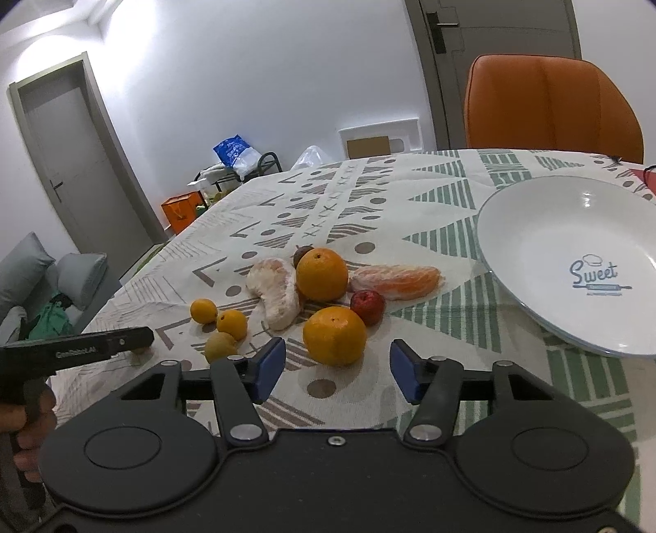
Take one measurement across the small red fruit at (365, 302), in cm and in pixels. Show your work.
Physical span: about 2.6 cm
Edges: (356, 291), (381, 319)
Span in the image = sqrt((381 - 356)^2 + (319 - 291)^2) = 38 px
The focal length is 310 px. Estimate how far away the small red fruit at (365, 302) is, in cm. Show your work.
Depth = focal length * physical span / span in the image = 310 * 2.6 / 38 = 21.2 cm
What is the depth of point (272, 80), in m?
1.550
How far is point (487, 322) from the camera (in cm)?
18.2
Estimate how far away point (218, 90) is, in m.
1.665
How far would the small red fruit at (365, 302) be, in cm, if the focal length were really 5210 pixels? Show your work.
Depth = focal length * physical span / span in the image = 5210 * 2.6 / 38 = 356.5 cm
